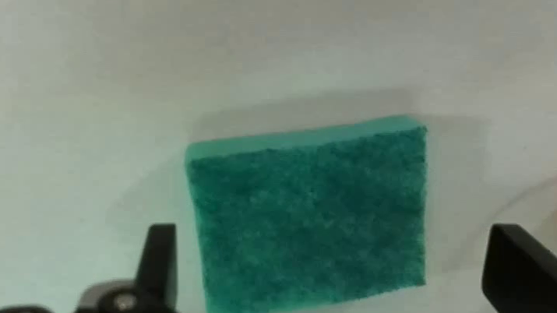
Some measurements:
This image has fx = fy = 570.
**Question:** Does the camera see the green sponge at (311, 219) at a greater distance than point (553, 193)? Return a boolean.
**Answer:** False

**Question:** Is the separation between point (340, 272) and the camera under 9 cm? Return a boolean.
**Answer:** False

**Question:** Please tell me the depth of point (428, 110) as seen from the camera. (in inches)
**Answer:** 8.6 in

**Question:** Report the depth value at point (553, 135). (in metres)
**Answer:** 0.230 m

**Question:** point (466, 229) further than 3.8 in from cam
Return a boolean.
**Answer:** True

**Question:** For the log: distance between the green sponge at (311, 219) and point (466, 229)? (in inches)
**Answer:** 2.9 in

